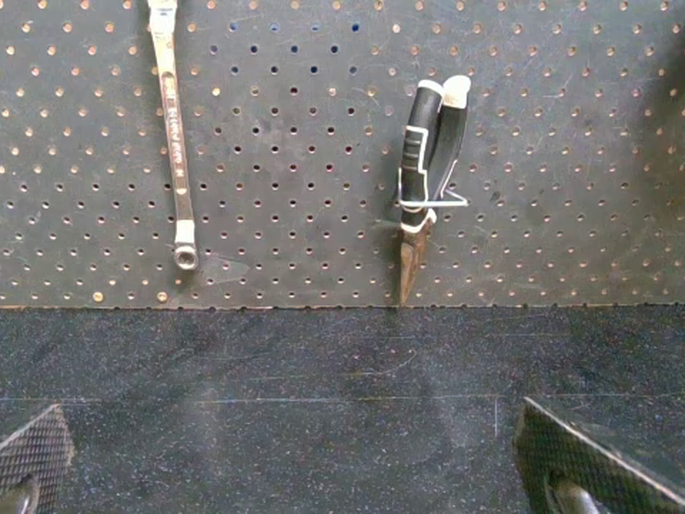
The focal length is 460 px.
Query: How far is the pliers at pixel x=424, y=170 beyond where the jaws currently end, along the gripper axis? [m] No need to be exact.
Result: 0.23 meters
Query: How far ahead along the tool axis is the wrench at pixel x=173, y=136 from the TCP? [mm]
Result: 238 millimeters
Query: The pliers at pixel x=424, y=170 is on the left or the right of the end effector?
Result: right
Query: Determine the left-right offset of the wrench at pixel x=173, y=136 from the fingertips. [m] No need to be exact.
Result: 0.09 meters left
